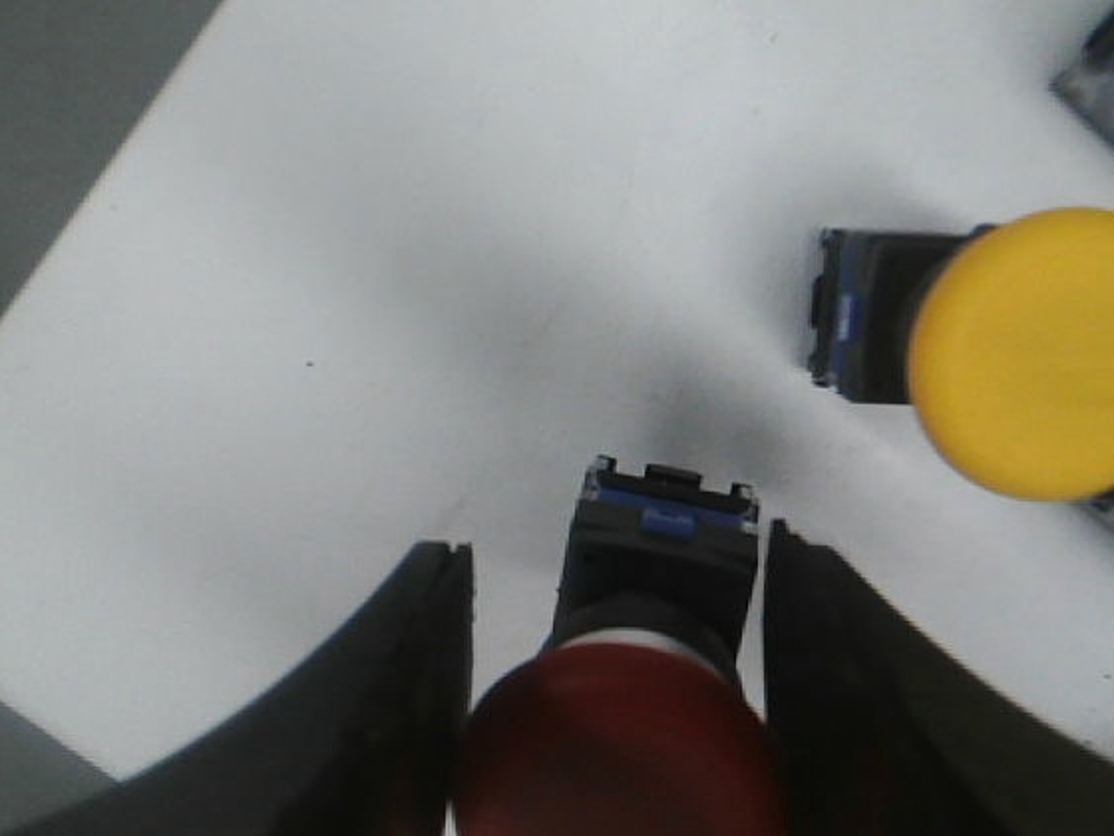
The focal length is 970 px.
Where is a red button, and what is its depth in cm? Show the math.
Location: (615, 779)
Opposite edges: (458, 775), (776, 775)
Size in the image = 776 - 458 = 318 px
True size ≈ 3.5 cm
Distance = focal length * true size / size in the image = 970 * 3.5 / 318 = 10.7 cm
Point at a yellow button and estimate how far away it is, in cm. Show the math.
Location: (1059, 361)
Opposite edges: (1060, 209), (1060, 498)
Size in the image = 498 - 209 = 289 px
True size ≈ 3.8 cm
Distance = focal length * true size / size in the image = 970 * 3.8 / 289 = 12.8 cm
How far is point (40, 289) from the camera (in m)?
0.195
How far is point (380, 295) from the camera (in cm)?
19.7
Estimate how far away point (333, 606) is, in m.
0.208
